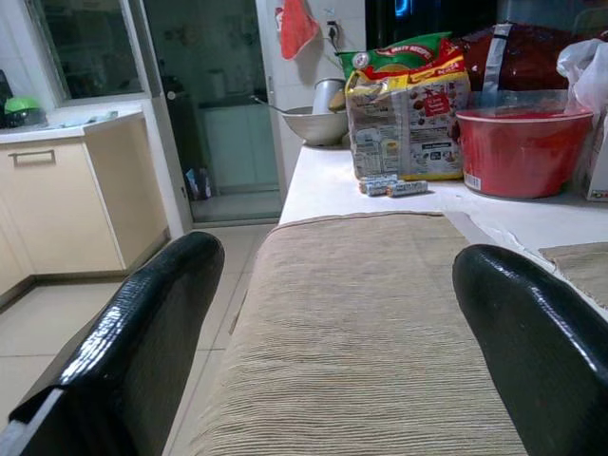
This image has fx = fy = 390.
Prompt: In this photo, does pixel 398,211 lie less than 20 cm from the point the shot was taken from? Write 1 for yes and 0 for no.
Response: 0

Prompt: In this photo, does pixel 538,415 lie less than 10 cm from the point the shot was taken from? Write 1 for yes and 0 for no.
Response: 1

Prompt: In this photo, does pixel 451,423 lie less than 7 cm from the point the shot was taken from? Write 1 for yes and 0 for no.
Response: 0

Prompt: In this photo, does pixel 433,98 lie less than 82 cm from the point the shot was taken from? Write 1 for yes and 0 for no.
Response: 1

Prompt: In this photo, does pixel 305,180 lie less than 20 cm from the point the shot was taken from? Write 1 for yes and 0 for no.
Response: 0

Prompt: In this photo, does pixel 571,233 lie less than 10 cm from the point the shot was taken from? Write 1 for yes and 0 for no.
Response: 0

